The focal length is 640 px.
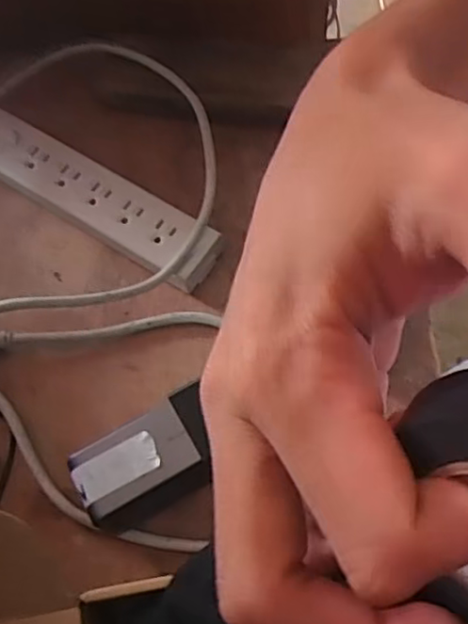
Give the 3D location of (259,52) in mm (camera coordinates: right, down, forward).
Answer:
(23, -231, 570)

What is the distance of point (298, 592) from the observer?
142 mm

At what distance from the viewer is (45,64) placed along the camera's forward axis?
564mm

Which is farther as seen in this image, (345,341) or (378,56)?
(378,56)

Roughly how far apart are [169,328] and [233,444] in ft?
1.13

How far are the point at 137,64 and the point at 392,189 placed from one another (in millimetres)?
476

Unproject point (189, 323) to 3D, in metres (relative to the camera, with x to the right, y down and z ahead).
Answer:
(-0.034, 0.009, 0.498)

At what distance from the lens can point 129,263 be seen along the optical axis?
0.52 m

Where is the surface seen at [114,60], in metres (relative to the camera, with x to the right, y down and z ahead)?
(-0.103, -0.217, 0.556)

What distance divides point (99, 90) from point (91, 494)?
344mm

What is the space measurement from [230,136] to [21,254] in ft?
0.66

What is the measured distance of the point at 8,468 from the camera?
47.1cm

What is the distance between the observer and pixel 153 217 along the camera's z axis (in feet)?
1.66

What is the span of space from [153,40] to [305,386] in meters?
0.50

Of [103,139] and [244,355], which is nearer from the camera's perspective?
[244,355]

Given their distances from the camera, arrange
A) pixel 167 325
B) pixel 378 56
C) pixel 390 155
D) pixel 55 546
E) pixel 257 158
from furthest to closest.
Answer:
pixel 257 158 > pixel 167 325 > pixel 55 546 > pixel 378 56 > pixel 390 155

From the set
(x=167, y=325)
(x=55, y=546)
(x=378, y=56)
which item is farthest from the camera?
(x=167, y=325)

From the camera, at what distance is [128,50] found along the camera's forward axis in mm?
557

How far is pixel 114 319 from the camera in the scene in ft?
1.67

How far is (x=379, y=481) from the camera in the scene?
0.411 ft

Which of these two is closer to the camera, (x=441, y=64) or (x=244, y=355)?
(x=244, y=355)

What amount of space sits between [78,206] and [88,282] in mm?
62

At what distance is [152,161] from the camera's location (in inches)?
21.00
